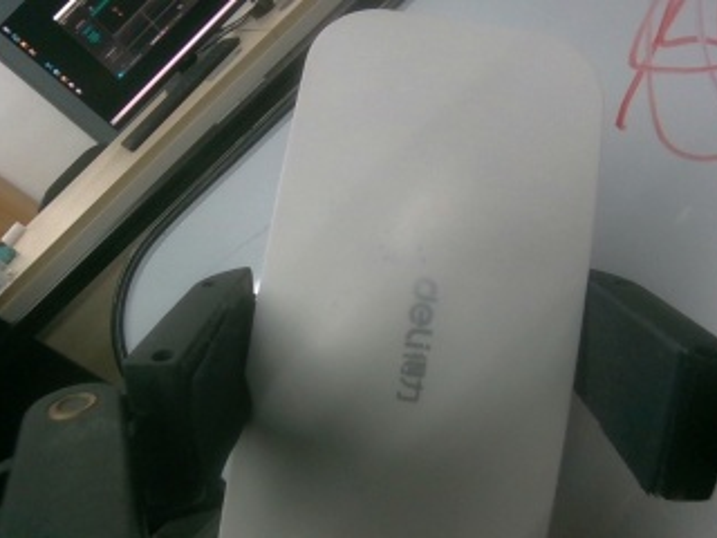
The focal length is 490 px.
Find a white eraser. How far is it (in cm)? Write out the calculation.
Pixel: (420, 299)
Edge pixels: (264, 267), (579, 318)
Size in pixels = √((579 − 264)² + (318 − 267)²) = 319 px
True size ≈ 5.8 cm
Depth = focal length × true size ÷ size in pixels = 490 × 5.8 ÷ 319 = 8.9 cm
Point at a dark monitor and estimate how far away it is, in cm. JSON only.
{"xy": [97, 50], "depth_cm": 137.0}
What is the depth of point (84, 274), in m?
0.906
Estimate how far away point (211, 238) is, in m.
0.123
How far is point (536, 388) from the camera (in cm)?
8.7
